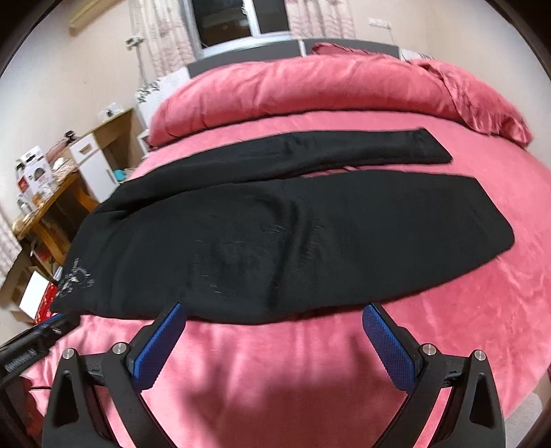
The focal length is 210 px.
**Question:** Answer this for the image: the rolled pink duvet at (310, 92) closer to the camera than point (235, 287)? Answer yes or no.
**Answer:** No.

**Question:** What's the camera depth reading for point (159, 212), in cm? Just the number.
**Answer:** 30.0

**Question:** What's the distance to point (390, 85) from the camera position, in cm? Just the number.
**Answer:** 45.6

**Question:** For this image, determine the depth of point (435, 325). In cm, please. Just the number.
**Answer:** 13.6

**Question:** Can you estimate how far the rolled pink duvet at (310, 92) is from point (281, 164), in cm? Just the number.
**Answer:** 39.3

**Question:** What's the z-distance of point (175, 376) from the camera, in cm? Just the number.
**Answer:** 15.0

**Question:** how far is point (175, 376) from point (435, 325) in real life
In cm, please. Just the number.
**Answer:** 23.9

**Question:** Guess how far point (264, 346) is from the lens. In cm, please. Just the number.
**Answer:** 16.4

